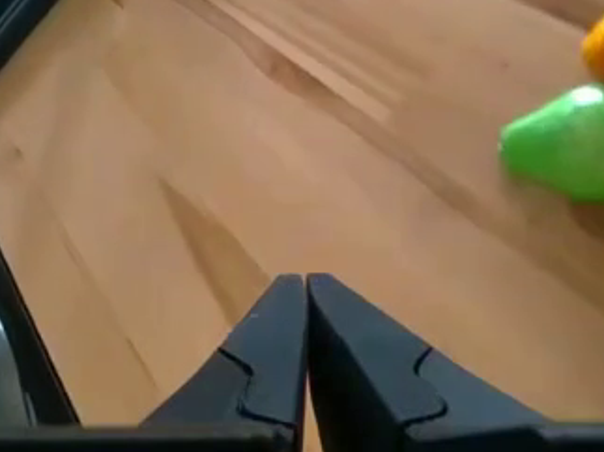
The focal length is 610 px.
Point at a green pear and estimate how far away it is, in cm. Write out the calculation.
Pixel: (582, 146)
Edge pixels: (580, 88), (580, 198)
Span in the image = 198 - 88 = 110 px
Real span ≈ 4.3 cm
Depth = focal length × real span / span in the image = 610 × 4.3 / 110 = 23.8 cm
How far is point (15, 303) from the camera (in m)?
0.394
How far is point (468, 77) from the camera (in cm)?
28.8
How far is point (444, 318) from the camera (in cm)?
25.0
